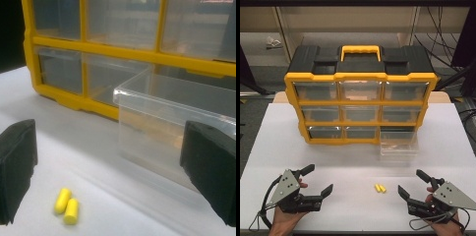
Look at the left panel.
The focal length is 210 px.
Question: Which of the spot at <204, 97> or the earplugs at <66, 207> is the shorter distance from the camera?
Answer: the earplugs at <66, 207>

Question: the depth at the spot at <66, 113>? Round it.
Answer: ~0.37 m

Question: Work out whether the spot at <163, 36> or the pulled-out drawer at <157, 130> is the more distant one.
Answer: the spot at <163, 36>

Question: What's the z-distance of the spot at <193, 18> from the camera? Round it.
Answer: ~0.24 m

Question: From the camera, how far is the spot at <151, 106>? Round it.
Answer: ~0.20 m

